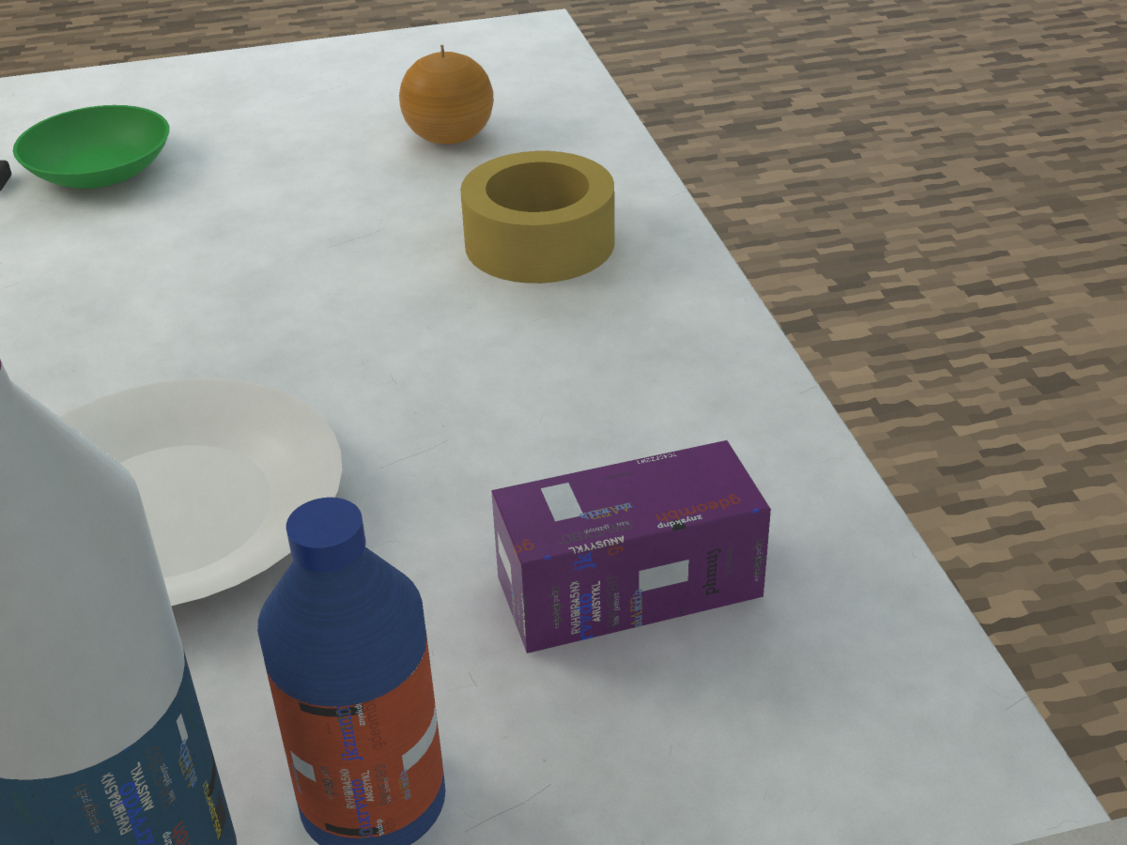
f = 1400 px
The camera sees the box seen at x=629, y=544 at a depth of 703 millimetres.
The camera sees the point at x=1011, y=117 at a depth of 3123 millimetres.
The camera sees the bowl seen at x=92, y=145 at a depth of 1191 millimetres.
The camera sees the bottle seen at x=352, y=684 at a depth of 564 millimetres.
